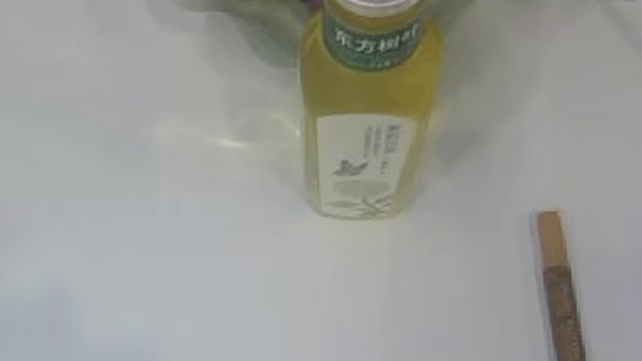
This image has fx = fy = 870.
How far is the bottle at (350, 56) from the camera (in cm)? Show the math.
True size ~ 5.9 cm
Opposite edges: (302, 56), (441, 56)
Size in pixels = 441 - 302 = 139 px
Depth = focal length * true size / size in pixels = 870 * 5.9 / 139 = 36.9 cm
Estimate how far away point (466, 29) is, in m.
0.525
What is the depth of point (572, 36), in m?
0.517
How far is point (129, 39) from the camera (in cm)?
54.4
